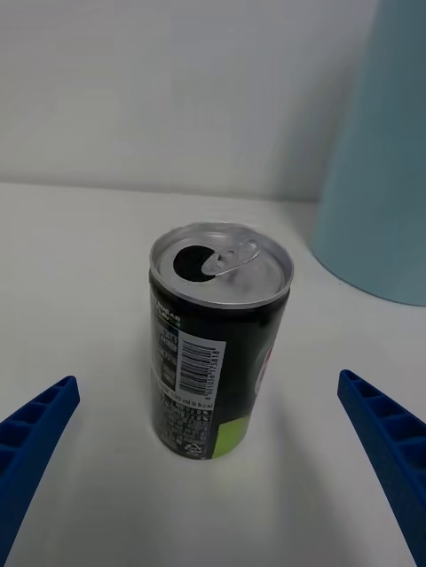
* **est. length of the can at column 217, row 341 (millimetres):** 111
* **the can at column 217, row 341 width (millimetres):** 48
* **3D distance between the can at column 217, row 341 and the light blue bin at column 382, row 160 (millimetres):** 199
